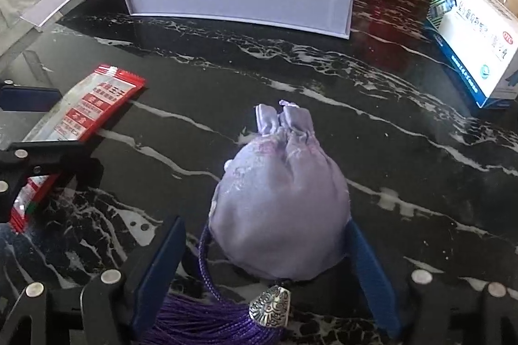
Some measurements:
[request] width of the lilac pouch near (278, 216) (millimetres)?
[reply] about 54 millimetres
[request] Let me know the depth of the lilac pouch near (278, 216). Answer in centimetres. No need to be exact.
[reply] about 10 centimetres
